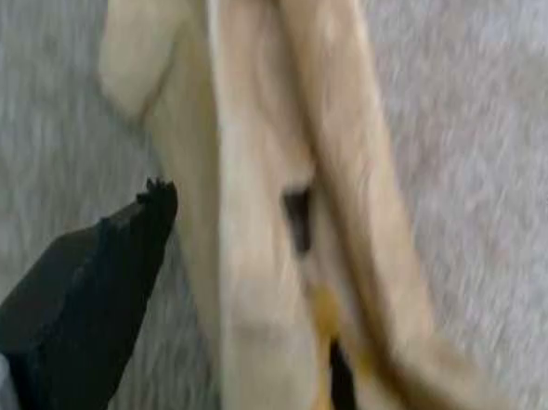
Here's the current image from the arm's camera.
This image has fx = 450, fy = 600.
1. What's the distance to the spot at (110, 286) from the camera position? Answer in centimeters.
9.3 cm
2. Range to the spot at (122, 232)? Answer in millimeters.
97 mm
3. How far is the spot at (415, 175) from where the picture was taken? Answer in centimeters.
19.2 cm
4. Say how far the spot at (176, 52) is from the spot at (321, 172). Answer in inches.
2.0 in
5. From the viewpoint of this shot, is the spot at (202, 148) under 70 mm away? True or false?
false
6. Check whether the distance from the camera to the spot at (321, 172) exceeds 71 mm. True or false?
true
